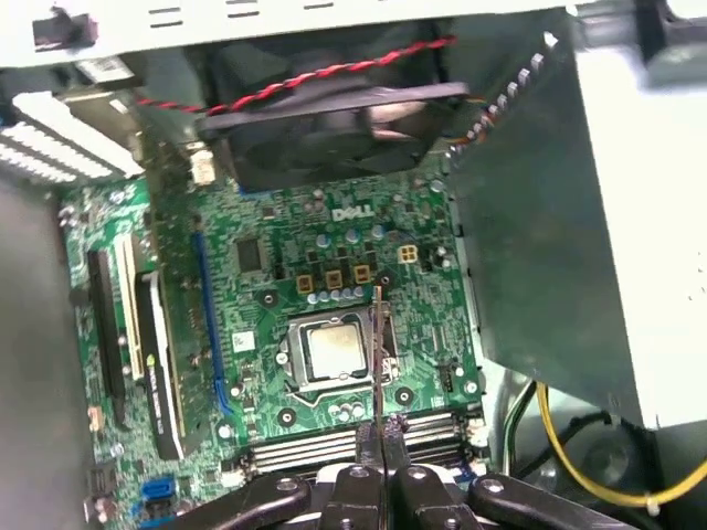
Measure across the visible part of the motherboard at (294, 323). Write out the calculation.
Real span ≈ 24.5 cm
Endpoints: (80, 343), (467, 308)
Span in pixels = √((467 − 80)² + (343 − 308)²) = 389 px
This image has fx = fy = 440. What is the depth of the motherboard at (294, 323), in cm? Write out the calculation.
Depth = focal length × real span / span in pixels = 440 × 24.5 / 389 = 27.7 cm
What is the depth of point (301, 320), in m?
0.273
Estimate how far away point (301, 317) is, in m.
0.273
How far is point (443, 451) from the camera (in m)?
0.272
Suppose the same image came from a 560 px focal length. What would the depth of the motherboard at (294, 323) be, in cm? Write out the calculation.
Depth = focal length × real span / span in pixels = 560 × 24.5 / 389 = 35.3 cm
